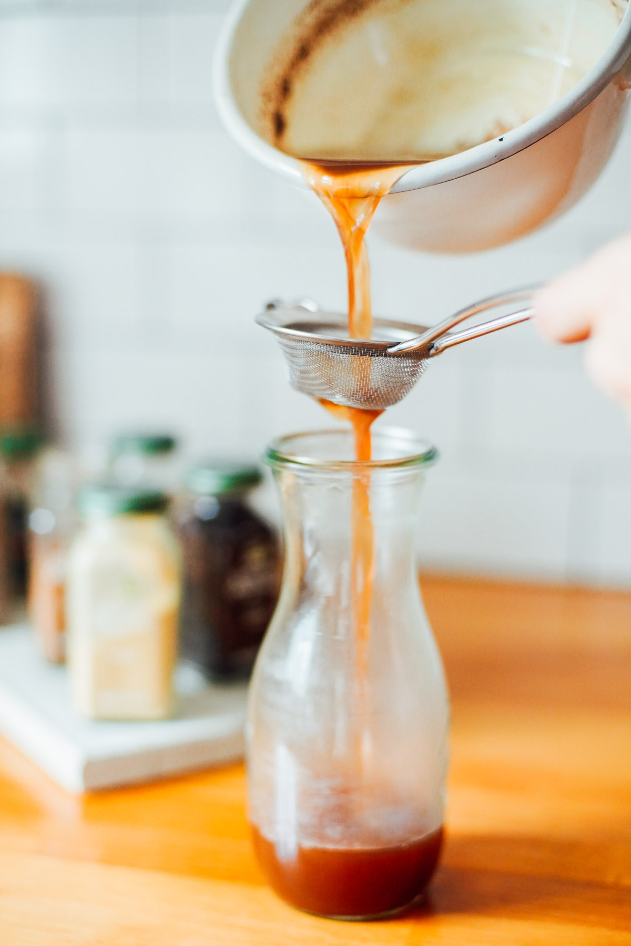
Q: Relative to the tall glass carafe at 349,687, how far back does the green jar lid at 119,501 sit? Report lengths in cm.
A: 13
Q: Relative to the fine mesh sieve at 376,356, how far back does the jar with white label at 123,605 sit? Report lengths in cm.
A: 15
Q: I want the one farther from the camera, point 10,356 or the dark jar with brown contents at 225,571.
A: point 10,356
